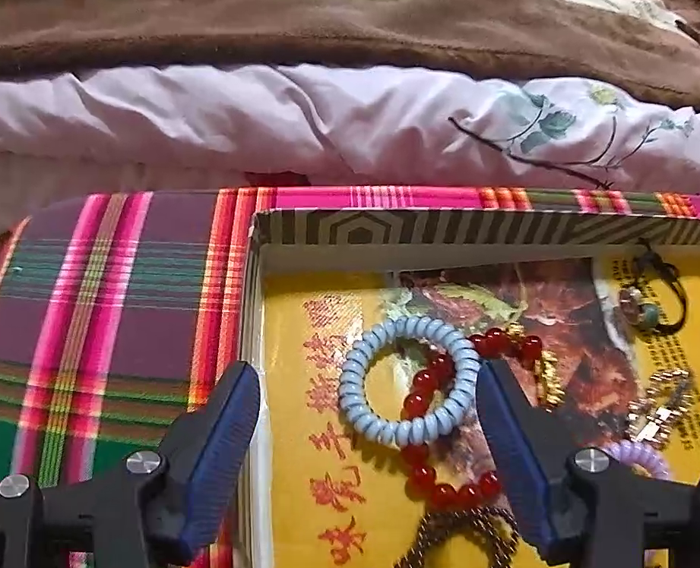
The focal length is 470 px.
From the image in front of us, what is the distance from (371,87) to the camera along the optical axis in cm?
39.2

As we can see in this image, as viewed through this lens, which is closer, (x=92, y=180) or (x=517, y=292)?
(x=517, y=292)

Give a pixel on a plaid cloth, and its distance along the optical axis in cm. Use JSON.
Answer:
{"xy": [96, 324], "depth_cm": 18.5}

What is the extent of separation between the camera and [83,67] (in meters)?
0.359

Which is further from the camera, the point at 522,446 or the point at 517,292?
the point at 517,292

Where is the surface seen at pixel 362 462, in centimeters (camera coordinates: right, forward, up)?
(0.4, 16.1, -6.5)

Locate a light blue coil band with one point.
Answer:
[409, 377]

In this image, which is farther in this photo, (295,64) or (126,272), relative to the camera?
(295,64)

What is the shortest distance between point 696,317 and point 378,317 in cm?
17.9

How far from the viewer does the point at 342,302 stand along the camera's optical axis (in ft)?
0.659

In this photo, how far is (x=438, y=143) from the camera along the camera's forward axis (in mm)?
397

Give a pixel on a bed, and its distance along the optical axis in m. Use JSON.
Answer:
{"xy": [362, 36], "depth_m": 0.430}

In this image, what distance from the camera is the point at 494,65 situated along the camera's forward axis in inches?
17.46

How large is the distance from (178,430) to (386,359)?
10.7 centimetres

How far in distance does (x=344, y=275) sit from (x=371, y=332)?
3.7cm

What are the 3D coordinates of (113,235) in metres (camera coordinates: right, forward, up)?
(-0.120, 0.214, 0.023)

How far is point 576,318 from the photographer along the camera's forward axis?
0.202m

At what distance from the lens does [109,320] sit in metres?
0.187

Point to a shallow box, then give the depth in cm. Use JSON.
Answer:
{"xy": [529, 231], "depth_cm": 20.5}

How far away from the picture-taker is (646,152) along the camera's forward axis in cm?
41.3

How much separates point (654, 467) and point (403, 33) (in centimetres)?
47.4
